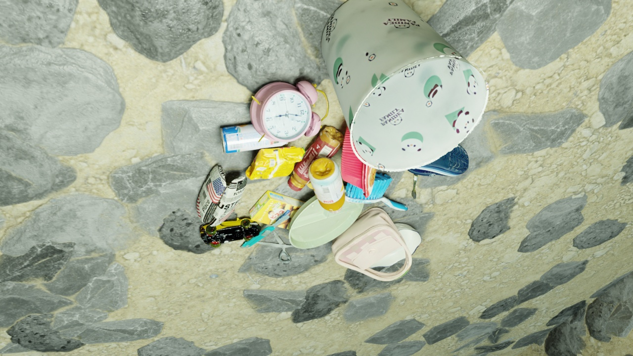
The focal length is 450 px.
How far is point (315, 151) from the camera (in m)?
1.012
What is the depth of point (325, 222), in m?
1.190
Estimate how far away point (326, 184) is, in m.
1.002
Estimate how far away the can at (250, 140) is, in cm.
93.9
